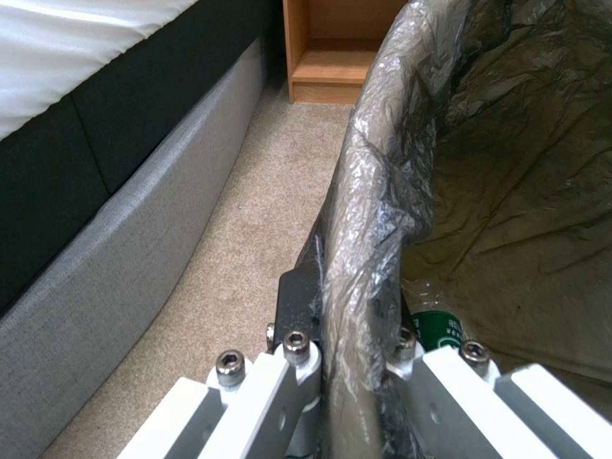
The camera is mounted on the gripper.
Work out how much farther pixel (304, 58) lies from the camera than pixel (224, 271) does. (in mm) Close to 483 mm.
